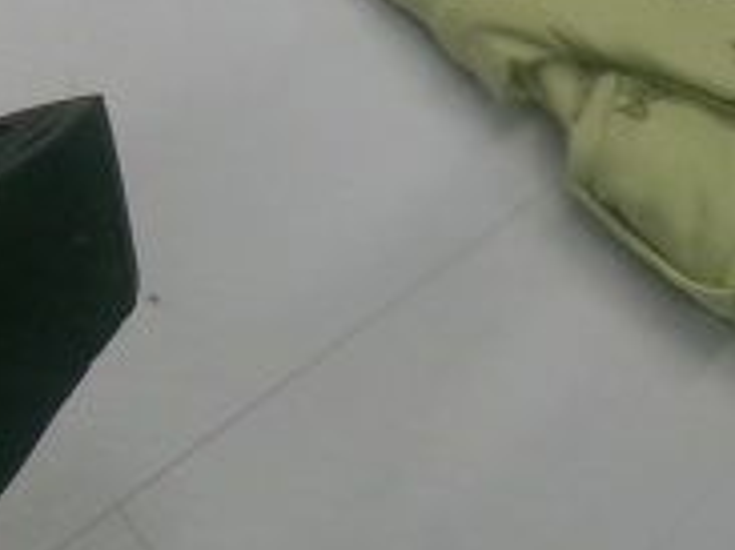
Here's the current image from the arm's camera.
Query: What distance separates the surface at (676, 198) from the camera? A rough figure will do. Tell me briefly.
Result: In this image, the depth of the surface at (676, 198) is roughly 0.22m.
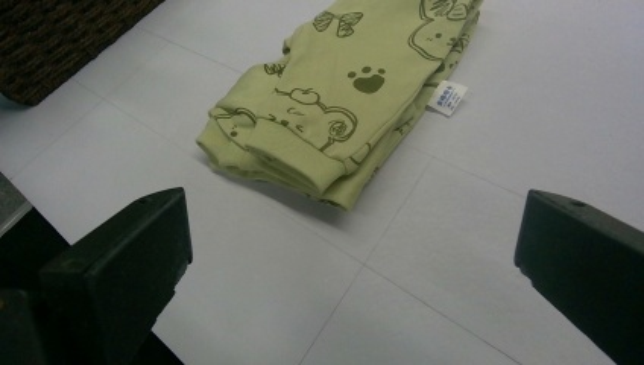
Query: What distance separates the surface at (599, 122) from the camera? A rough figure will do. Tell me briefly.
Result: In this image, the depth of the surface at (599, 122) is roughly 0.23m.
